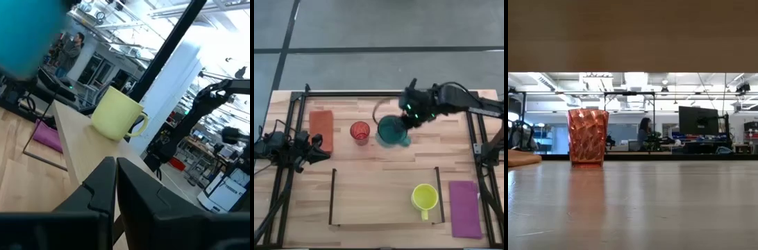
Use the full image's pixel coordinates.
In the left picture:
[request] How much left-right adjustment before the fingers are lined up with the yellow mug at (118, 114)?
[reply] 35 millimetres to the right
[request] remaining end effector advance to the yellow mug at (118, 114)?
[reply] 329 millimetres
